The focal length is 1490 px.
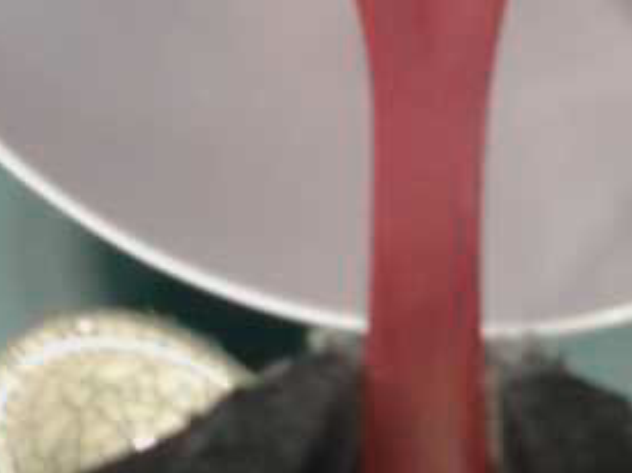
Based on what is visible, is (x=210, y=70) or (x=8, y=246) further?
(x=8, y=246)

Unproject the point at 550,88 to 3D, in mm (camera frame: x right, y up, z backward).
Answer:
(33, 21, -211)

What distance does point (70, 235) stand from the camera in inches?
11.28

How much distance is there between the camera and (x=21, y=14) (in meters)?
0.204

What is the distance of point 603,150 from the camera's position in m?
0.203

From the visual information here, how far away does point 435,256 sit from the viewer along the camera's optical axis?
0.157 m

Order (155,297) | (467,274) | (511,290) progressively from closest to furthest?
(467,274), (511,290), (155,297)

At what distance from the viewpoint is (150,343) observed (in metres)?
0.260

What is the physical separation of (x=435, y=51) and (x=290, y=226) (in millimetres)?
50

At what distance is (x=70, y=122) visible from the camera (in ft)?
0.667

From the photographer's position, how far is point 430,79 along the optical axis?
0.162m

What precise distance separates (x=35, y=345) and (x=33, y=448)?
28 mm

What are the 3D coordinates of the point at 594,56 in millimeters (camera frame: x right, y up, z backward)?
(39, 25, -209)

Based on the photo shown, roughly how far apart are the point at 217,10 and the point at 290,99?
0.055ft

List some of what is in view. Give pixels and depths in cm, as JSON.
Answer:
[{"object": "spoon", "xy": [419, 152], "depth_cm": 16.0}]

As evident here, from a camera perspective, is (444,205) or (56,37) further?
(56,37)

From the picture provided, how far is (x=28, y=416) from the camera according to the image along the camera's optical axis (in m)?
0.280
